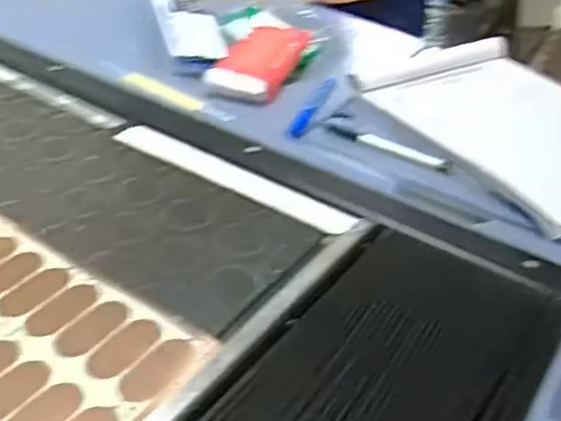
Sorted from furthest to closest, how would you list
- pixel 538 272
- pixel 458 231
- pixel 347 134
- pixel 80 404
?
pixel 347 134, pixel 458 231, pixel 538 272, pixel 80 404

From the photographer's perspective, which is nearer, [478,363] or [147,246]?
[478,363]

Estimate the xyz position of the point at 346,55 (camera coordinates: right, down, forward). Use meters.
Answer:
(0.082, -0.193, 0.868)

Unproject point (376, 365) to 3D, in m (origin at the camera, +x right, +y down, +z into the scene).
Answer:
(0.064, 0.103, 0.463)

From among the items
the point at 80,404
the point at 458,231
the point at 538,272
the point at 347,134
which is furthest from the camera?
the point at 347,134

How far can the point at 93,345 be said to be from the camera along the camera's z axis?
47.8 cm

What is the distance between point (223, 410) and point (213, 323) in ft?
0.244

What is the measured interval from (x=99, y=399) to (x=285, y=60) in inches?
19.37

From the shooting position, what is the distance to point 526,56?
2264mm

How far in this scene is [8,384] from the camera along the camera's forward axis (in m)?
0.451

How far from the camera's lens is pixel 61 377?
457 mm

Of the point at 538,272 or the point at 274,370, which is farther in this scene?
the point at 538,272

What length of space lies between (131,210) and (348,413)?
0.868 ft

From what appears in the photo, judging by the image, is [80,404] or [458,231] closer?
[80,404]

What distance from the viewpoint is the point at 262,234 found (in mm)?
580

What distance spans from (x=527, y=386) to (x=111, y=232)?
0.339 meters

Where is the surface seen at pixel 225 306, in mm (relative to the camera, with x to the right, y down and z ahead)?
(-40, 70, 515)

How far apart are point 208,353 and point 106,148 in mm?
281

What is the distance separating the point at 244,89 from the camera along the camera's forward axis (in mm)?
730

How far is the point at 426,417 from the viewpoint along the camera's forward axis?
435 mm

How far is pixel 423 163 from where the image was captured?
664mm

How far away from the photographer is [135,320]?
1.629 ft

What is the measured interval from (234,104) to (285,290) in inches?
12.14
